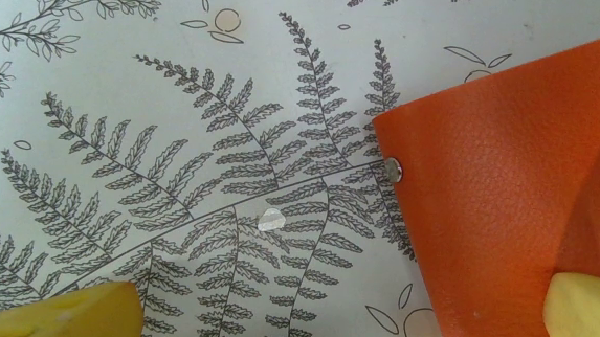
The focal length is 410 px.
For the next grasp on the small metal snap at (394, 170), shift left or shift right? right
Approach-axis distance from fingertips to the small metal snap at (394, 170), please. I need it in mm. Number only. 20
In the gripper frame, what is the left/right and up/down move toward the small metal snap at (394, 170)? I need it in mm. 13 right, 23 up
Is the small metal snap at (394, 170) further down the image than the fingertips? no
